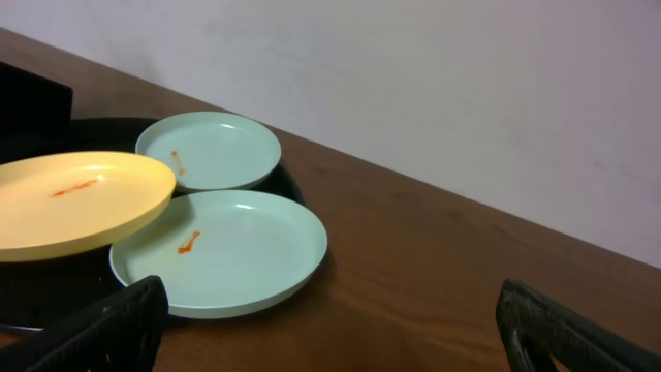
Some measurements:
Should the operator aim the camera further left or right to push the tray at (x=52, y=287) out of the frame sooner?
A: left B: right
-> B: right
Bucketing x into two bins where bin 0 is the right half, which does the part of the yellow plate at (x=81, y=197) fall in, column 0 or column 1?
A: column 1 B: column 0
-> A: column 1
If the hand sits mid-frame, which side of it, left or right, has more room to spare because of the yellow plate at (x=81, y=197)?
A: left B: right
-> B: right
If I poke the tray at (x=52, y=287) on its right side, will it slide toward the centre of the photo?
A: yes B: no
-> B: no
